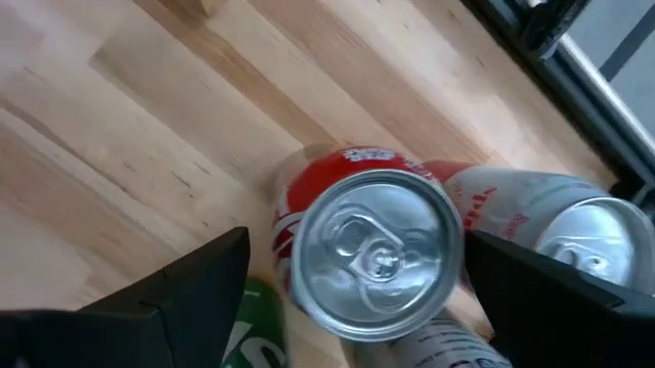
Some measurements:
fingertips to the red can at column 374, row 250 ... 0.5 centimetres
